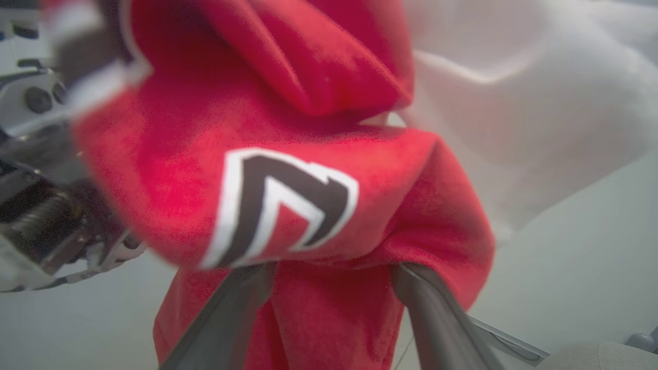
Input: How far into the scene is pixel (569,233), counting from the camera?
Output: 0.538 m
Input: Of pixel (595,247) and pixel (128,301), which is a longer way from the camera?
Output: pixel (128,301)
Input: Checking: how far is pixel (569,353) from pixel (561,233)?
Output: 0.271 m
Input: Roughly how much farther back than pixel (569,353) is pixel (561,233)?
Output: 0.172 m
